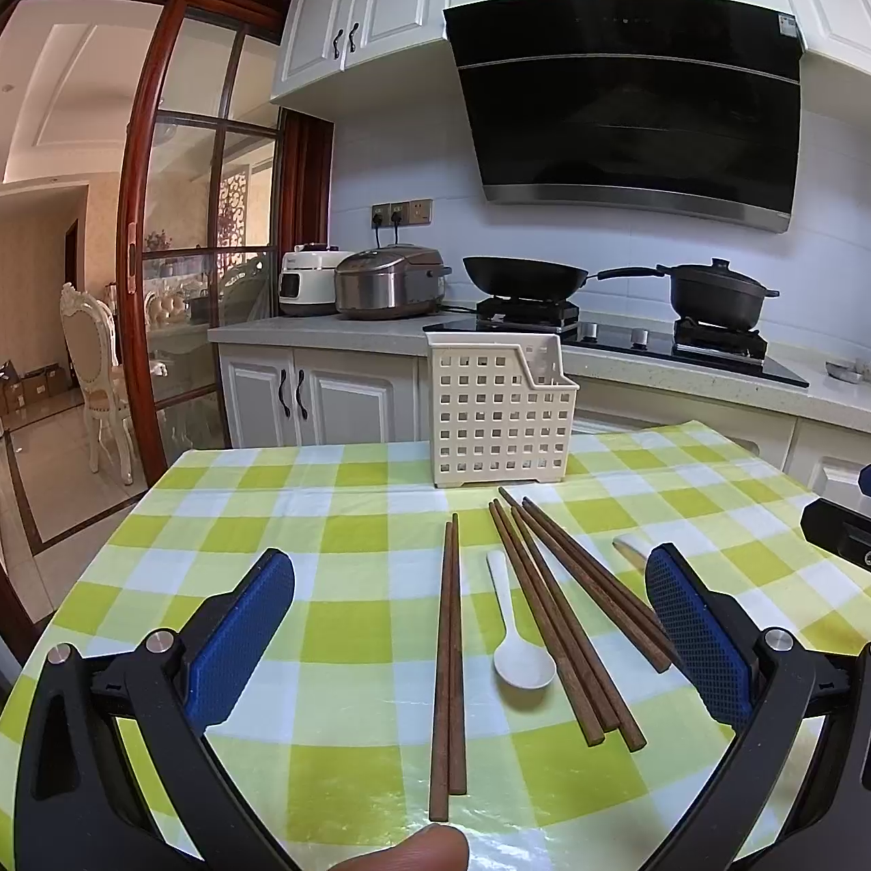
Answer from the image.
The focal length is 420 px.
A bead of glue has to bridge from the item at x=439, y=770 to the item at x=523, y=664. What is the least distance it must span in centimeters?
2.6 cm
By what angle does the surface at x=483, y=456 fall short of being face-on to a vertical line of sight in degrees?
89 deg
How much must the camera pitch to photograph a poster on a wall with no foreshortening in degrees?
21 deg
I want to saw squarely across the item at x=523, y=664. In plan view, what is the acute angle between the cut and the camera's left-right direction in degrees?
8 deg
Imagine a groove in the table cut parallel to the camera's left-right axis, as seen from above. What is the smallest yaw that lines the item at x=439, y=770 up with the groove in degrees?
86 deg
